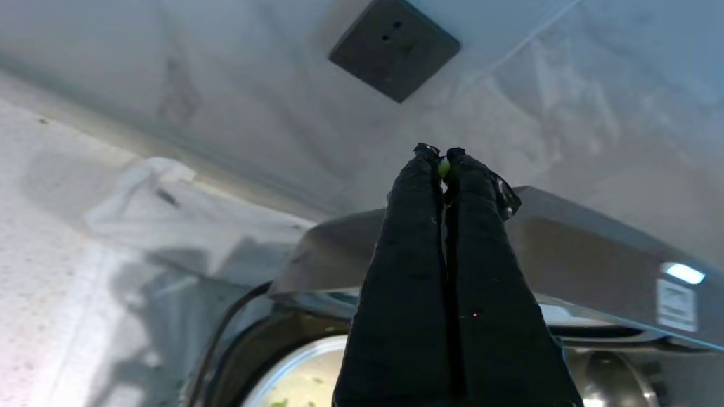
In the real world, how wide is the dark square socket?
91 millimeters.
